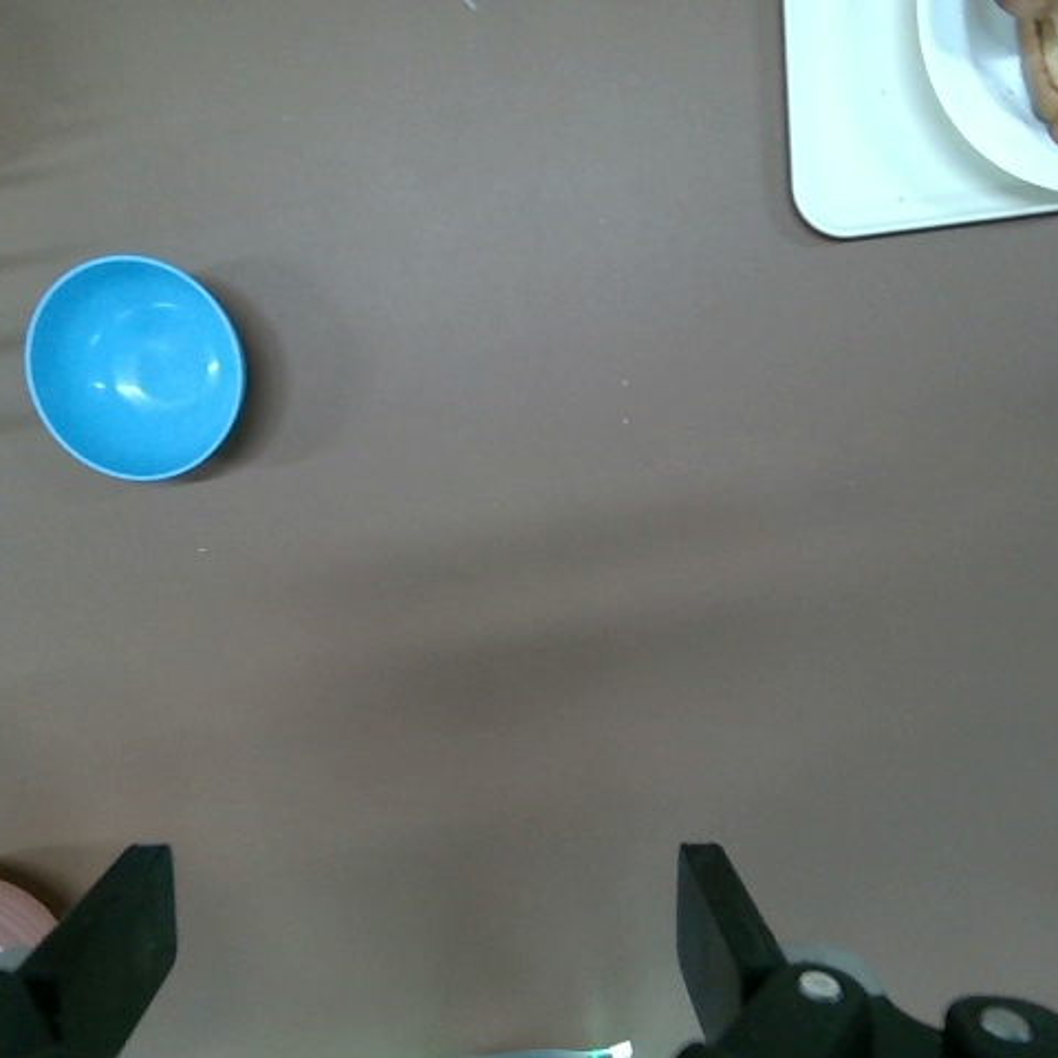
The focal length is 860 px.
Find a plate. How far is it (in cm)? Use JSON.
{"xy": [953, 54], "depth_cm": 50.0}
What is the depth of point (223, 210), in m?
0.54
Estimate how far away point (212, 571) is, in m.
0.59
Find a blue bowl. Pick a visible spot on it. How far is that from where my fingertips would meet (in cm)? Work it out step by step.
Where the fingertips would meet: at (429, 861), depth ≈ 16.4 cm
Blue bowl: at (135, 369), depth ≈ 55.5 cm
Forward = object depth - fingertip depth = 55.5 - 16.4 = 39.1 cm
Right of the fingertips ≈ -21.6 cm
Down from the fingertips ≈ -17.3 cm
Total distance = √(forward² + right² + down²) = √(39.1² + (-21.6)² + (-17.3)²) = 47.9 cm
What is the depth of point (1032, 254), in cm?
52.3
